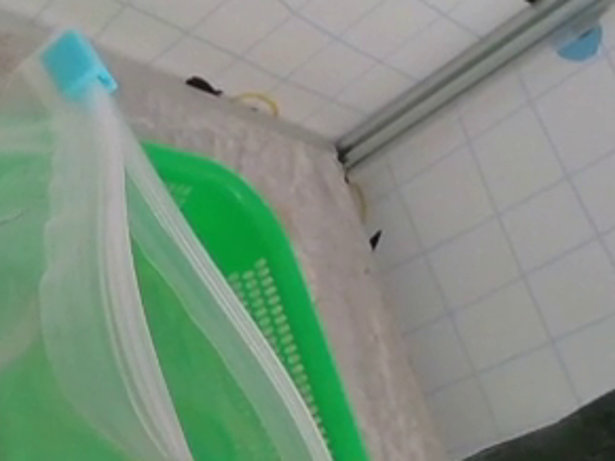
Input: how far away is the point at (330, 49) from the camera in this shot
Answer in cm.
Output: 85.8 cm.
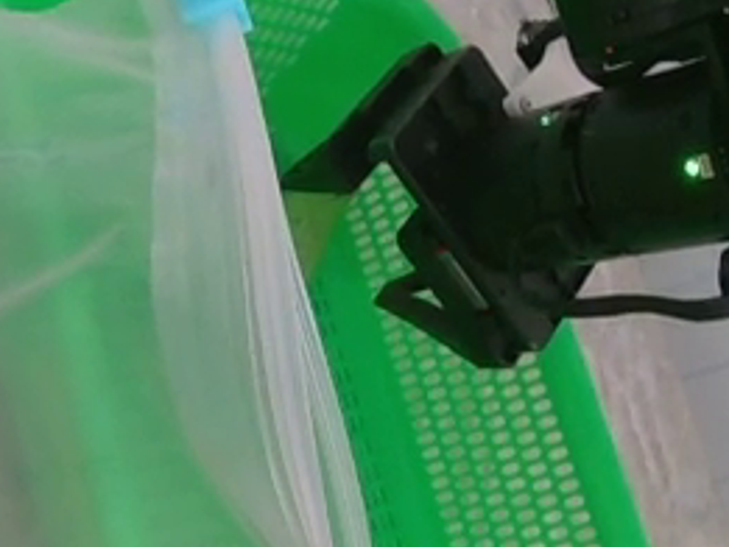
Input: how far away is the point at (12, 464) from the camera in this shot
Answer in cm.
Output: 34.9 cm.
